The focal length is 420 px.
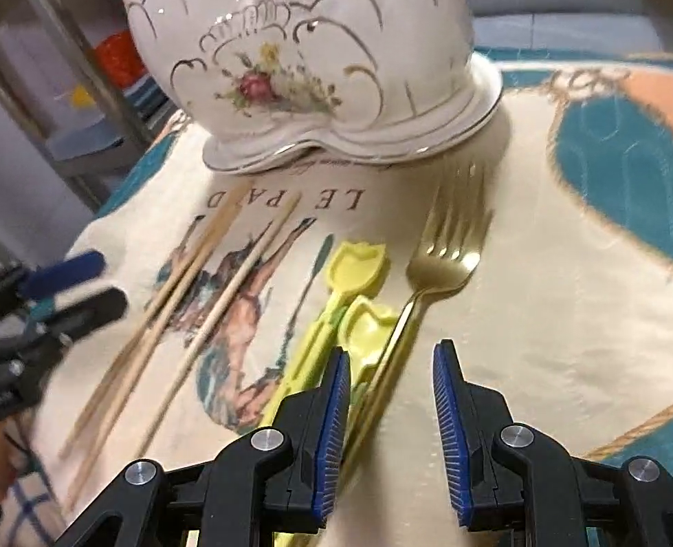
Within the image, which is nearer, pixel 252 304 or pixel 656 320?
pixel 656 320

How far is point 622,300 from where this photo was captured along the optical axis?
0.121 metres

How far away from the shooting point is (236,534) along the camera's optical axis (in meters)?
0.057

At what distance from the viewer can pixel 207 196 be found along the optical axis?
0.865ft

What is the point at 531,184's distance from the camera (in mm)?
166

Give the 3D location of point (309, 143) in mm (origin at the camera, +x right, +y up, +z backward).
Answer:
(-15, 67, -214)

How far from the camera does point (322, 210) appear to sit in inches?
8.31

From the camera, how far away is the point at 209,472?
0.078 metres

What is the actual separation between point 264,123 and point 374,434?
0.524 ft

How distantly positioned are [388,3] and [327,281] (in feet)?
0.379

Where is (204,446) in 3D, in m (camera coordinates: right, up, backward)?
(-0.056, -0.070, -0.158)

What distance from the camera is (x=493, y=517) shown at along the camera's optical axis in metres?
0.064

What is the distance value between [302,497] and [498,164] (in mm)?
166

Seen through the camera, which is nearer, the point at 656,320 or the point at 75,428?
the point at 656,320

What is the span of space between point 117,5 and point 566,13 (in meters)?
1.437

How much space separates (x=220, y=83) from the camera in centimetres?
18.3

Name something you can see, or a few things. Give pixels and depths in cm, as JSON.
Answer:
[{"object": "white two-part ceramic holder", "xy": [311, 54], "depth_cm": 14.9}, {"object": "gold fork", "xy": [441, 261], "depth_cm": 16.3}]

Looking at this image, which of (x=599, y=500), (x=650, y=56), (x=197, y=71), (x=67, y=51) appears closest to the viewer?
(x=599, y=500)
